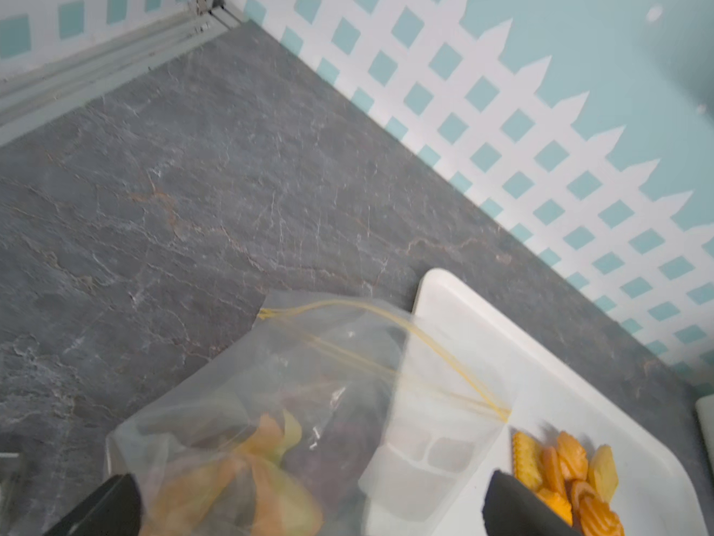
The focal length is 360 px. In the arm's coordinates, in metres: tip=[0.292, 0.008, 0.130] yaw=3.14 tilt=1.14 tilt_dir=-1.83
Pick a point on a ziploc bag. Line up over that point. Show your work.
Ziploc bag: pixel (301, 459)
Going straight down, the gripper lands at: (199, 526)
Offset right in the image ≈ 0.054 m
Offset up in the image ≈ 0.033 m
Image right, in the arm's axes = (cos(yaw), sin(yaw)) = (cos(3.14), sin(3.14)) = (-1.000, 0.002)
Image up, in the arm's axes = (-sin(yaw), cos(yaw)) = (-0.002, -1.000)
Move = offset right × image right + offset up × image up = 0.054 × (-1.000, 0.002) + 0.033 × (-0.002, -1.000) = (-0.054, -0.033) m
New position = tip + move = (0.292, 0.008) + (-0.054, -0.033) = (0.238, -0.025) m
Length of the move = √((-0.054)² + (-0.033)²) = 0.063 m
Already lined up (within 0.02 m)? 0.063 ≥ 0.02, so no
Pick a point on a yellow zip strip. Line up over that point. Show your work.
Yellow zip strip: pixel (265, 313)
Going straight down, the gripper lands at: (199, 526)
Offset right in the image ≈ 0.027 m
Offset up in the image ≈ 0.122 m
Image right, in the arm's axes = (cos(yaw), sin(yaw)) = (cos(3.14), sin(3.14)) = (-1.000, 0.002)
Image up, in the arm's axes = (-sin(yaw), cos(yaw)) = (-0.002, -1.000)
Move = offset right × image right + offset up × image up = 0.027 × (-1.000, 0.002) + 0.122 × (-0.002, -1.000) = (-0.027, -0.122) m
New position = tip + move = (0.292, 0.008) + (-0.027, -0.122) = (0.265, -0.114) m
Length of the move = √((-0.027)² + (-0.122)²) = 0.125 m
Already lined up (within 0.02 m)? 0.125 ≥ 0.02, so no
